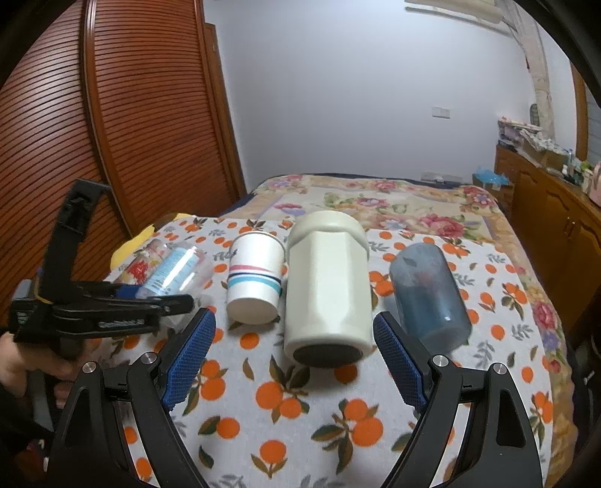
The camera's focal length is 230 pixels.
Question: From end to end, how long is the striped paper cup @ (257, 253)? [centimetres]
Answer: 10.2 centimetres

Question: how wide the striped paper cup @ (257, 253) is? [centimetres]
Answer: 5.5 centimetres

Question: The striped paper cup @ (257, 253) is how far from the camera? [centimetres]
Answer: 24.2 centimetres

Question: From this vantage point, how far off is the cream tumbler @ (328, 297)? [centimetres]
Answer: 16.4 centimetres

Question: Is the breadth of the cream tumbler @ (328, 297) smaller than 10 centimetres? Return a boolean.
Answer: True

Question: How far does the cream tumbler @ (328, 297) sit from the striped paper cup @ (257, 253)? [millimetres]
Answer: 105 millimetres

